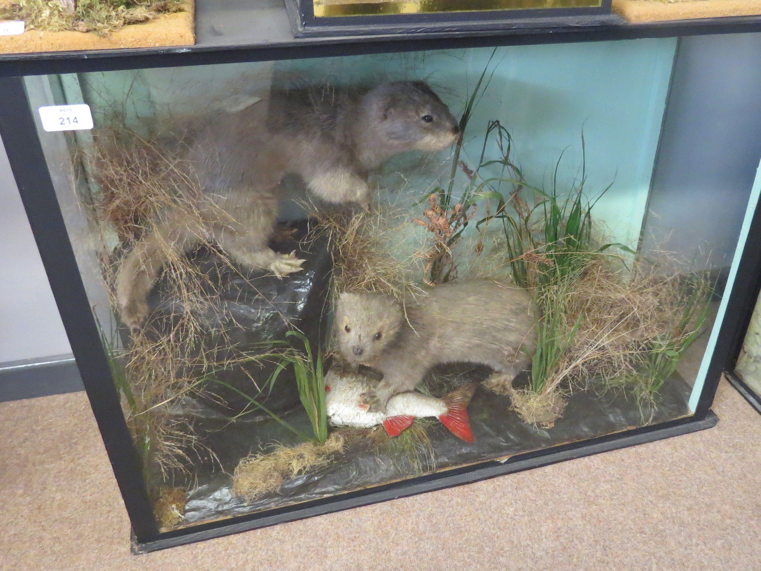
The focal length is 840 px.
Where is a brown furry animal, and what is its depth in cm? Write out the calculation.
Position in the image: (274, 155)
Opposite edges: (116, 280), (427, 88)
Span in pixels = √((427 − 116)² + (280 − 88)²) = 365 px
Physical span ≈ 46.0 cm
Depth = focal length × physical span / span in pixels = 840 × 46.0 / 365 = 105.9 cm
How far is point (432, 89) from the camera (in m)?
1.115
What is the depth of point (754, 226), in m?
1.222
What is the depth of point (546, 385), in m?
1.362
